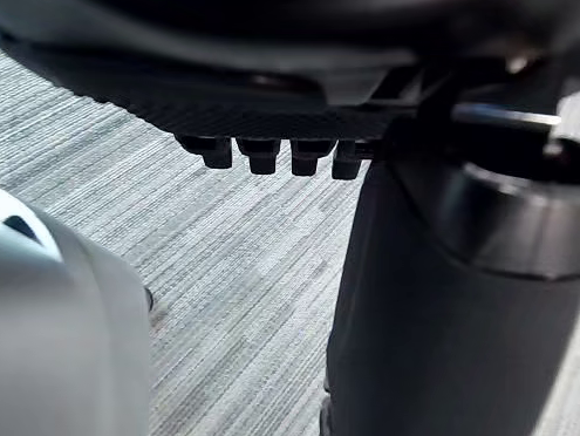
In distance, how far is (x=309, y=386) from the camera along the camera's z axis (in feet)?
1.92

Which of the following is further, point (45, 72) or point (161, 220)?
point (161, 220)

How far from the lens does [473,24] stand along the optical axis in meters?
0.04

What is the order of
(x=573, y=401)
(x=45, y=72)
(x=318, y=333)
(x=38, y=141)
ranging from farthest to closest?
1. (x=573, y=401)
2. (x=318, y=333)
3. (x=38, y=141)
4. (x=45, y=72)

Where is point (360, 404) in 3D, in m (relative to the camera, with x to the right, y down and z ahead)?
(0.013, 0.033, 0.062)

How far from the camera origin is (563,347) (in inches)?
1.92

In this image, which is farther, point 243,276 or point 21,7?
point 243,276

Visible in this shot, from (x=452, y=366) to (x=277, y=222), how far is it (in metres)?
0.56

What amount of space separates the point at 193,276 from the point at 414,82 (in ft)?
1.74

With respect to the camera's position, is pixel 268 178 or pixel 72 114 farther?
pixel 268 178

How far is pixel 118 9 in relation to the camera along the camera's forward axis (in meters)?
0.05

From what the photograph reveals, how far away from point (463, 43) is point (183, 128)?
0.04m

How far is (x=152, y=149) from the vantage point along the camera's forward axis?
1.798 ft

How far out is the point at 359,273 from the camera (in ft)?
0.20

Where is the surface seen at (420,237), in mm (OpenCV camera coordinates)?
(18, 3, 48)

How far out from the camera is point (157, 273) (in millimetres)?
520

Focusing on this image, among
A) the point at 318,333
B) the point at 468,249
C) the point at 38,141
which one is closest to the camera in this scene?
the point at 468,249

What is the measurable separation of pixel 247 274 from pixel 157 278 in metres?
0.14

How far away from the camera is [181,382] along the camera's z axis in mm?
507

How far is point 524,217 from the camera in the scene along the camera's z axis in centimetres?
4.1

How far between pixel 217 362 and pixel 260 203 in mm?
263

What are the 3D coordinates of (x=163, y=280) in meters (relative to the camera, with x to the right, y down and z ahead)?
(-0.189, 0.093, 0.522)
